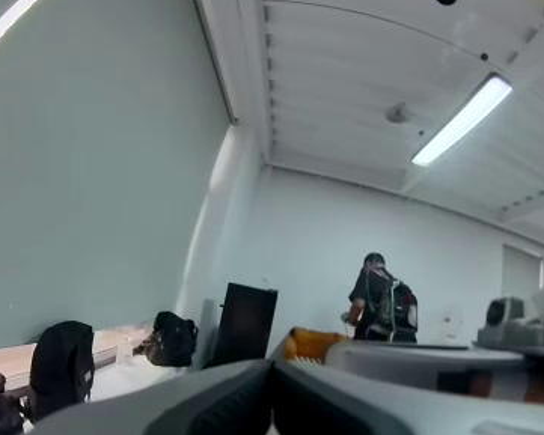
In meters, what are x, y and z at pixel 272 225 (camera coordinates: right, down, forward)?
(0.001, 0.096, 2.954)

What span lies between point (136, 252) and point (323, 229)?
7.535 ft

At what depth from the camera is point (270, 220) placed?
297.4 centimetres

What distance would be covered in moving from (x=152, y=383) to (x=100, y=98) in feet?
4.668

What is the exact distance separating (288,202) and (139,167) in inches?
86.44

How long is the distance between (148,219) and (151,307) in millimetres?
611

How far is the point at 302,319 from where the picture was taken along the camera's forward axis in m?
2.566

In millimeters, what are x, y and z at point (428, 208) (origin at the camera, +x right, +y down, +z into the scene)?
(2336, -186, 3030)

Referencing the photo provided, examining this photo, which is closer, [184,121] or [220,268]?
[184,121]

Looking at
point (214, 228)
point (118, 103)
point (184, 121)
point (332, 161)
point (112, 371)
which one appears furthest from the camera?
point (332, 161)

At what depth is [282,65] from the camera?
72.91 inches

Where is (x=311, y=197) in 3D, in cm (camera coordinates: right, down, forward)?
(53.2, -27.2, 307.7)

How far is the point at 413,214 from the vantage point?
9.838 ft

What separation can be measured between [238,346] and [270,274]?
1.265 metres

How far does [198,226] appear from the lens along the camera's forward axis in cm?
192.0

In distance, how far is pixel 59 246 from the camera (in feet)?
2.110

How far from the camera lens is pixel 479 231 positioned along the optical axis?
9.529ft

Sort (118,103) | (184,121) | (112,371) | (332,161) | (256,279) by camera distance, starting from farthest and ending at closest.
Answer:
1. (332,161)
2. (256,279)
3. (184,121)
4. (112,371)
5. (118,103)

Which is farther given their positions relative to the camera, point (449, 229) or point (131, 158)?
point (449, 229)

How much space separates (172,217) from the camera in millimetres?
1471

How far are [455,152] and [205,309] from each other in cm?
313.0

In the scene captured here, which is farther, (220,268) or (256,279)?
(256,279)

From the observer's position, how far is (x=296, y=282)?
8.906 feet
